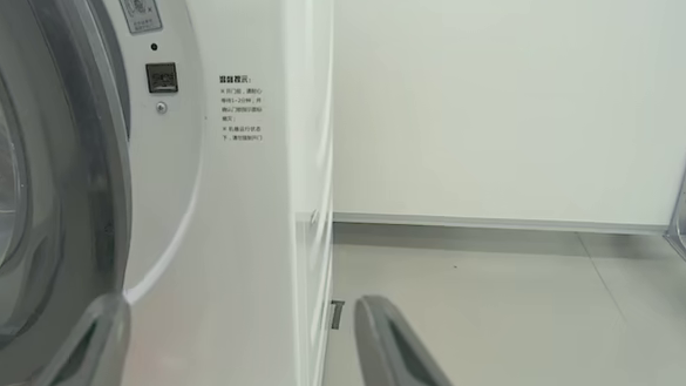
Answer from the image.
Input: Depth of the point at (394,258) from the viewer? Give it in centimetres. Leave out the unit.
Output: 114.6
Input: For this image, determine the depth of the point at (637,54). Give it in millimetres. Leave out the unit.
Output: 979
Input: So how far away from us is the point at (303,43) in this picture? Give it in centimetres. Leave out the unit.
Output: 42.1
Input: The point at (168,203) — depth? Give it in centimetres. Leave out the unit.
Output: 45.0
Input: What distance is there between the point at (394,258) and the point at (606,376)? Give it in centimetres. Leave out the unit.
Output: 42.0
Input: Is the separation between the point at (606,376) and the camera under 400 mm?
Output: no
